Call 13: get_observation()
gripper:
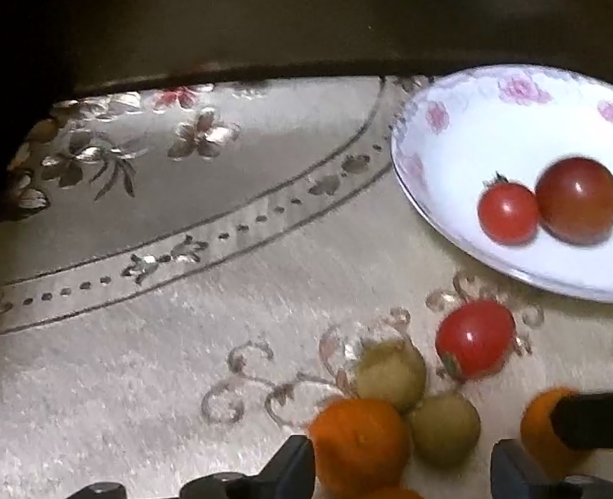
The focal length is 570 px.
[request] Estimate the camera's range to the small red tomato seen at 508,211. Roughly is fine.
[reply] 0.24m, roughly.
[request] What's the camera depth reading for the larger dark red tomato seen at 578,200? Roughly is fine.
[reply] Close to 0.23m.
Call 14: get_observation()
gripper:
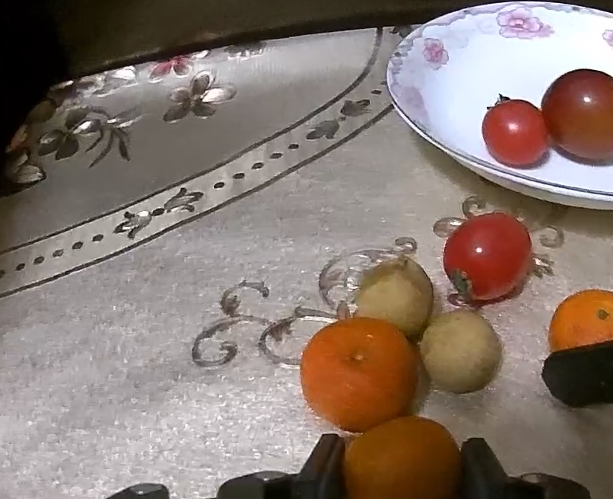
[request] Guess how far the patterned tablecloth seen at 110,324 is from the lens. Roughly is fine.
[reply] Roughly 0.21m from the viewpoint.
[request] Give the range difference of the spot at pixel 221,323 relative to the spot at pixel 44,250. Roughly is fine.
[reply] My estimate is -0.04m.
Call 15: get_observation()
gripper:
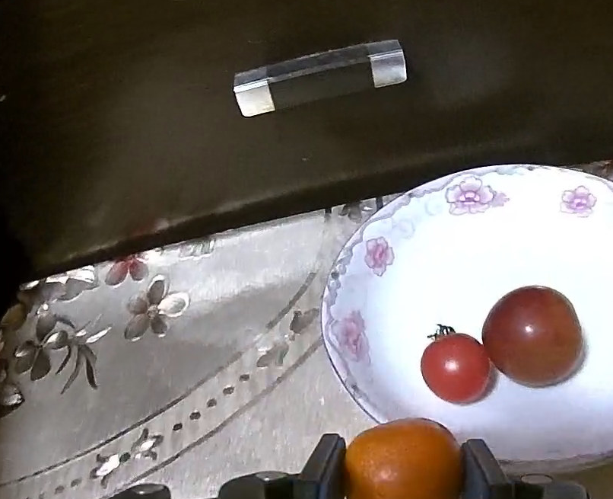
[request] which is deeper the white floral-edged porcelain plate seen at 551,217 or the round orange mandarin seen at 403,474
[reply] The farther one is the white floral-edged porcelain plate.
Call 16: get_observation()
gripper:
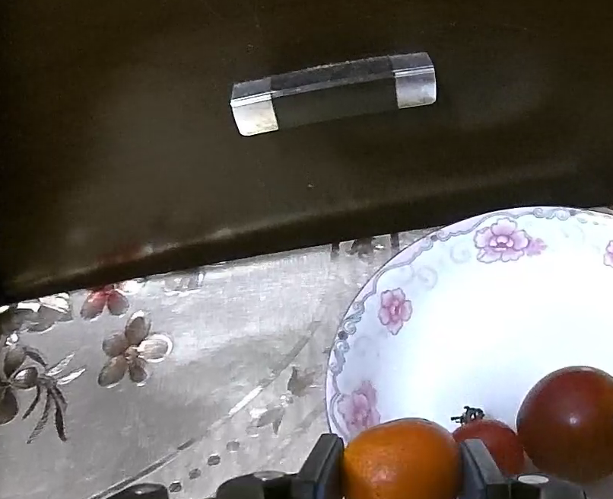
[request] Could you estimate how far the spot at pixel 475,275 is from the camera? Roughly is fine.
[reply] Somewhere near 0.25m.
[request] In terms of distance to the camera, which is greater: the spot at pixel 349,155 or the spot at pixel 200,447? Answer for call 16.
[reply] The spot at pixel 349,155 is deeper.
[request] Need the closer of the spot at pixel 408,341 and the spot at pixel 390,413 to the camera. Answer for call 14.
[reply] The spot at pixel 390,413 is nearer the lens.
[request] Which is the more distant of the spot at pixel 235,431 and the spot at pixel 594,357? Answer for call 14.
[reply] The spot at pixel 235,431 lies farther out.
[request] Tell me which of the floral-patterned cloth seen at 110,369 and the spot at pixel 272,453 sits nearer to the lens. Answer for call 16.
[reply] It looks like the spot at pixel 272,453 is nearer.
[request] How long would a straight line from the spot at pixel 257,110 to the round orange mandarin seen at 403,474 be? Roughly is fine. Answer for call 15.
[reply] That's roughly 0.21m.
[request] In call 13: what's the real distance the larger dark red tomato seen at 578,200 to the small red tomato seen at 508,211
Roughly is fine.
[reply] It's about 0.03m.
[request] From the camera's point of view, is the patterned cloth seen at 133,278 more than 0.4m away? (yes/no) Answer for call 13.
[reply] no
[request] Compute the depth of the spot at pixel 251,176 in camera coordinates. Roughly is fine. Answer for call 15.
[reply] The spot at pixel 251,176 sits about 0.34m away.
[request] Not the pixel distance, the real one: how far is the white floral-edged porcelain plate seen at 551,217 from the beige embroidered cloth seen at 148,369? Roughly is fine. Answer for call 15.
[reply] They're about 0.23m apart.
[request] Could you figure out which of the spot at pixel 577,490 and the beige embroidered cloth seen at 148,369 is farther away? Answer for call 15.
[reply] The beige embroidered cloth seen at 148,369 is further.
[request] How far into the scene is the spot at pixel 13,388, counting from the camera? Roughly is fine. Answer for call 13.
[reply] About 0.22m.
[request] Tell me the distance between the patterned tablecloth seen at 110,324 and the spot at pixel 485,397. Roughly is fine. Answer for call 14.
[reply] ~0.14m
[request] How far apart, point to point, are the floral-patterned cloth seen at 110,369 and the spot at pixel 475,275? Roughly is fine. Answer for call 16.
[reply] They're about 0.18m apart.
